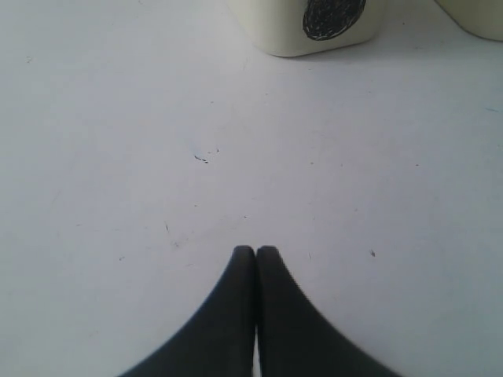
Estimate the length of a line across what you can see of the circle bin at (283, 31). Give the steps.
Physical size ~ 14.3 cm
Edge pixels: (244, 28), (377, 28)
Size in pixels = 377 - 244 = 133 px
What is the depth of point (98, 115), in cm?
35.0
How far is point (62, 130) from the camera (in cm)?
33.5
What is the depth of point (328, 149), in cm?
31.7
